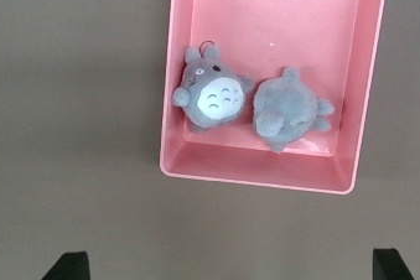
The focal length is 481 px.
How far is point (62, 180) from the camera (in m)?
0.708
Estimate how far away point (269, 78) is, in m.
0.667
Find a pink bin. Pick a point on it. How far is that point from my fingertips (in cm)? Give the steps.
Where the fingertips would meet: at (231, 258), depth ≈ 16.4 cm
Pink bin: at (273, 20), depth ≈ 65.0 cm
Forward = object depth − fingertip depth = 65.0 − 16.4 = 48.6 cm
Right of the fingertips ≈ 2.4 cm
Down from the fingertips ≈ -14.5 cm
Distance = √(forward² + right² + down²) = √(48.6² + 2.4² + (-14.5)²) = 50.8 cm
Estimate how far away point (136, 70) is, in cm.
66.9
